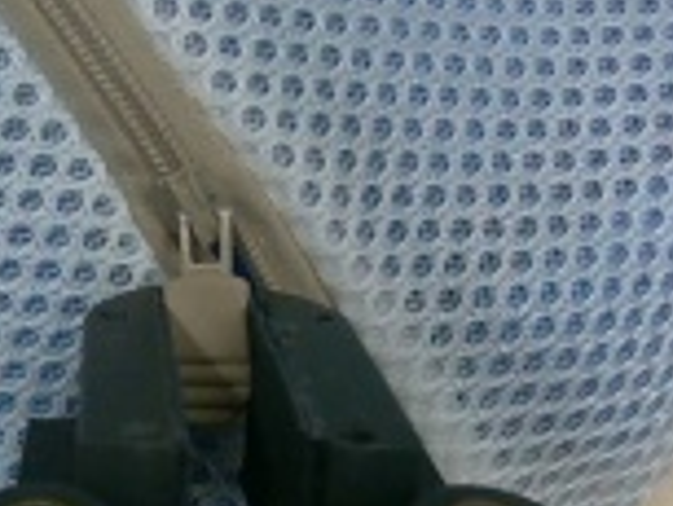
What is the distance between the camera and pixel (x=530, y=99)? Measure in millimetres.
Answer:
approx. 128 mm
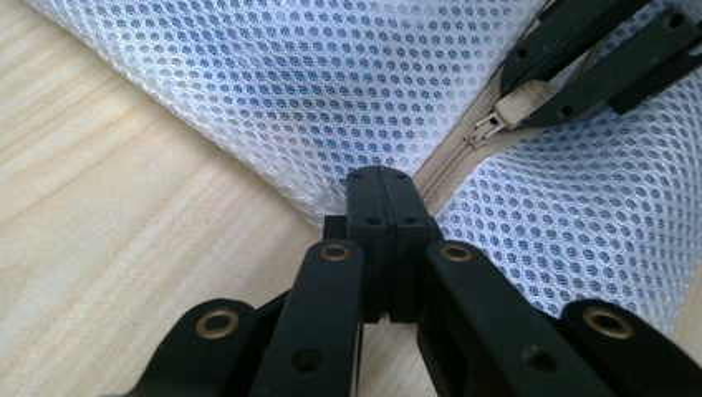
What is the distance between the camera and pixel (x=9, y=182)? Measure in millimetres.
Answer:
approx. 105 mm
